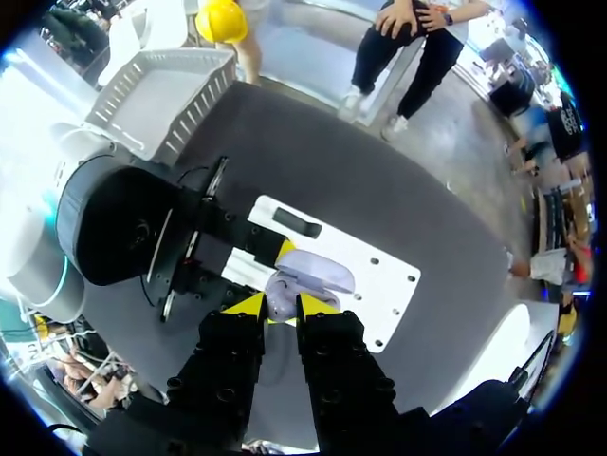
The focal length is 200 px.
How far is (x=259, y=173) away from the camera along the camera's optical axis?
11.63 inches

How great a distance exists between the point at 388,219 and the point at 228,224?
0.832 feet

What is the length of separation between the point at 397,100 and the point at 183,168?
143.6 cm

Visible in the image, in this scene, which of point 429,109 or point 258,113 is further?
point 429,109

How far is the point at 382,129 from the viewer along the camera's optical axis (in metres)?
1.071

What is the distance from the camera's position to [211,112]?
1.002 ft

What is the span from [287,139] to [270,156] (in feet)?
0.132

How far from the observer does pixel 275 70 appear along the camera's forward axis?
110.5cm

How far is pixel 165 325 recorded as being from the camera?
0.266m

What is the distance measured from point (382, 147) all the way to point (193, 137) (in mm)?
328

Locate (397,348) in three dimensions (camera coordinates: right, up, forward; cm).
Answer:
(18.8, -22.1, 26.6)

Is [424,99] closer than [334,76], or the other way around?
[424,99]

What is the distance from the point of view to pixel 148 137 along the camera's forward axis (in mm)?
304

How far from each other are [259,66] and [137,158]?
1.038 metres

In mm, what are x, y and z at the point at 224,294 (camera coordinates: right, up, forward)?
(-45, -48, 124)

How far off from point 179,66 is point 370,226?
52.9cm

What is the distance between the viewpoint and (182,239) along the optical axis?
116mm

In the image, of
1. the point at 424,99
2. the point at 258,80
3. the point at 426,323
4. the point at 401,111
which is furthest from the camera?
the point at 258,80

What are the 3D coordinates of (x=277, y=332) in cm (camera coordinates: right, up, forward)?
(-2.1, -16.7, 27.1)

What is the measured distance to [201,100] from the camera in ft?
0.855

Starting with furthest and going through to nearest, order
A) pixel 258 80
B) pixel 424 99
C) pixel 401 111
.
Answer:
pixel 258 80
pixel 401 111
pixel 424 99

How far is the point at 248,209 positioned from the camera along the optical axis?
0.951ft

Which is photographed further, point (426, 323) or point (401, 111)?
point (401, 111)
